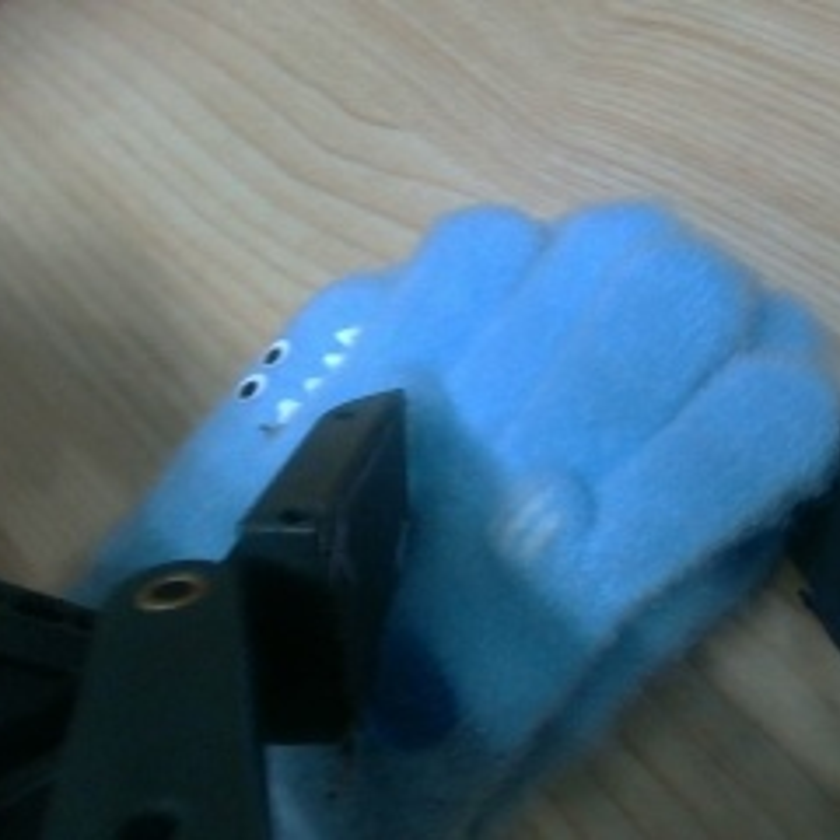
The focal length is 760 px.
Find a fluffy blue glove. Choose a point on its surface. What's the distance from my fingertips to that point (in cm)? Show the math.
Where the fingertips would meet: pixel (584, 463), depth ≈ 11.2 cm
Fluffy blue glove: pixel (624, 407), depth ≈ 8.4 cm
Forward = object depth − fingertip depth = 8.4 − 11.2 = -2.8 cm
Right of the fingertips ≈ 0.2 cm
Down from the fingertips ≈ -0.8 cm
Total distance = √(forward² + right² + down²) = √((-2.8)² + 0.2² + (-0.8)²) = 2.9 cm
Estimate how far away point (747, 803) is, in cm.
9.5
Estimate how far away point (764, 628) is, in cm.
10.4
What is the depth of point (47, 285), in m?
0.16
